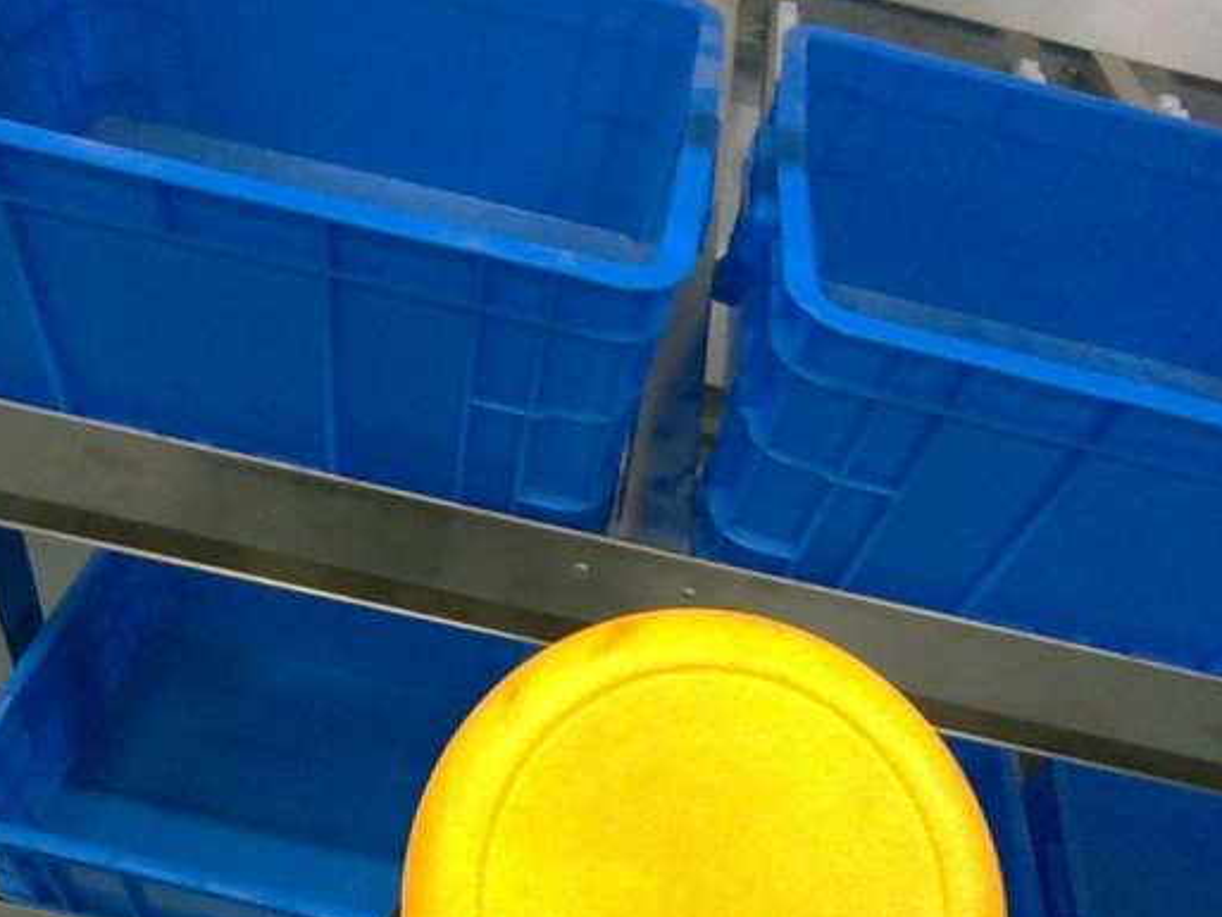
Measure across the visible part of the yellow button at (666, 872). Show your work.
Real size ~ 4.3 cm
Edges: (403, 872), (1001, 872)
Size in pixels = 1001 - 403 = 598 px
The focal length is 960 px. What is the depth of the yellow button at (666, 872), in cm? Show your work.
Depth = focal length * real size / size in pixels = 960 * 4.3 / 598 = 6.9 cm
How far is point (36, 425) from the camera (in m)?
0.449
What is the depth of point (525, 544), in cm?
46.2
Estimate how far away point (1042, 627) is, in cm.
47.5
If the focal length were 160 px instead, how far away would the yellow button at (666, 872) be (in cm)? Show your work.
Depth = focal length * real size / size in pixels = 160 * 4.3 / 598 = 1.2 cm
